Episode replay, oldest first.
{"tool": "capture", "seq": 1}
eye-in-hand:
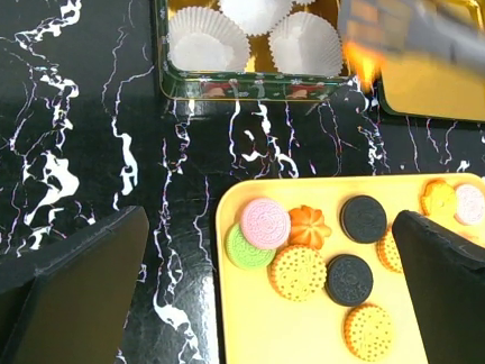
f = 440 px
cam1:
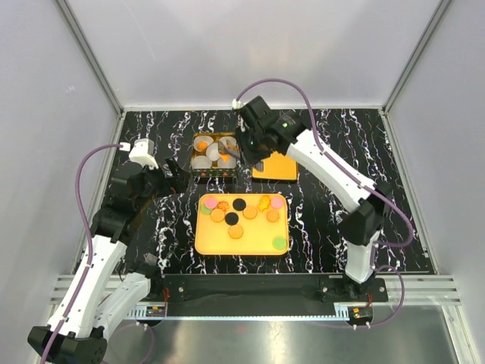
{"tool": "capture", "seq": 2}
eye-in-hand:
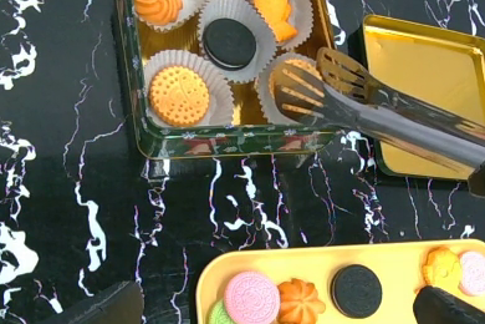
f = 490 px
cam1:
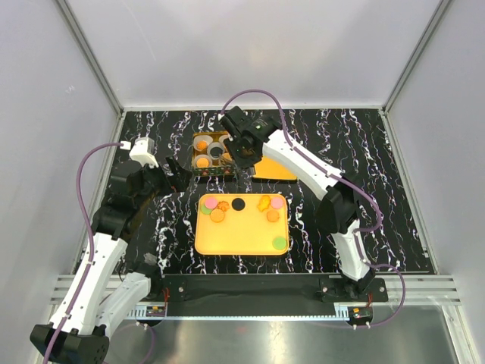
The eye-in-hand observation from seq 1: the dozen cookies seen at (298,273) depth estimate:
0.374 metres
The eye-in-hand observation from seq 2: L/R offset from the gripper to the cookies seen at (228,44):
Left: 0.049 metres
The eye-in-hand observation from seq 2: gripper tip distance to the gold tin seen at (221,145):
0.255 metres
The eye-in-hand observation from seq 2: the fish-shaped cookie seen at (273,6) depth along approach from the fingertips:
0.360 metres
